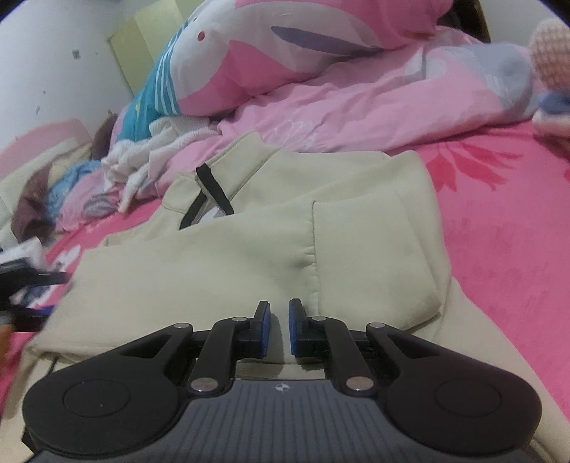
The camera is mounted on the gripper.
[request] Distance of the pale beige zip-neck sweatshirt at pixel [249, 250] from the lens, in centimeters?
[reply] ~18.2 centimeters
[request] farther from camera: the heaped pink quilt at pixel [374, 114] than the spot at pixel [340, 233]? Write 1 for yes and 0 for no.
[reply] 1
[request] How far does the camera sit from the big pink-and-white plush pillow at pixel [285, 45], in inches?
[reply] ~15.1 inches
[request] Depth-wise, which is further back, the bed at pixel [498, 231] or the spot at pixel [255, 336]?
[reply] The bed at pixel [498, 231]
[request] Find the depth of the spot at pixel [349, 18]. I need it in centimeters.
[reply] ~30.9 centimeters
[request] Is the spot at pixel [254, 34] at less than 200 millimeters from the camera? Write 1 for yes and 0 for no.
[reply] 0
